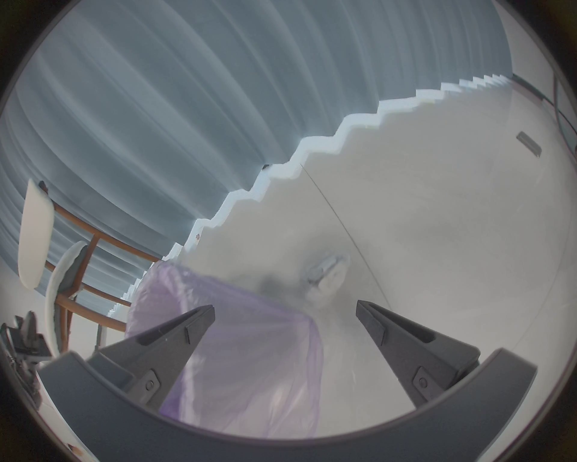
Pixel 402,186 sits 0.294 m from the camera.
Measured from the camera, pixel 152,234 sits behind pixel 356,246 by 0.284 m.
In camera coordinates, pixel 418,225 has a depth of 0.246 m.
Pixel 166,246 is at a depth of 0.662 m.
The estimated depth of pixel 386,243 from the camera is 0.267 m.
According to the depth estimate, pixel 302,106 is 0.434 m from the camera.
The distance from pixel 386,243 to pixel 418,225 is 0.075 m.
